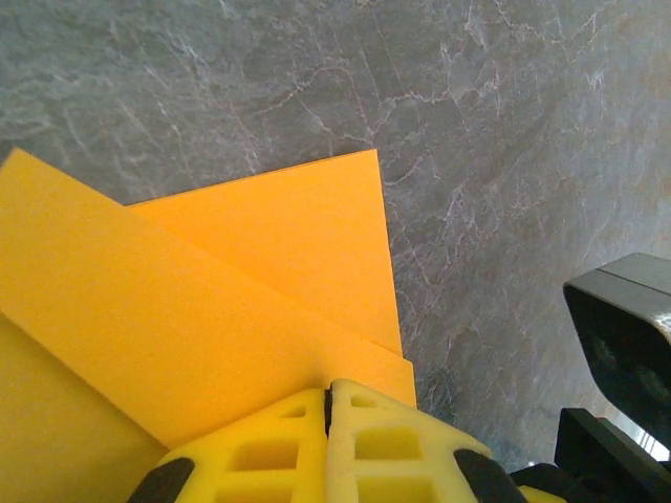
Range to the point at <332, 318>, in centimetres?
Depth: 9.5 centimetres.
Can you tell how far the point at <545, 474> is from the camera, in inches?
It's about 5.0 inches away.
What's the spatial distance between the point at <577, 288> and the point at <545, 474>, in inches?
Estimated: 2.4 inches.
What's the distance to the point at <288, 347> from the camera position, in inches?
3.4 inches or so.
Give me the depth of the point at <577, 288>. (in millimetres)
Looks like 113 millimetres.
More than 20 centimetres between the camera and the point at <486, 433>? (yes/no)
no
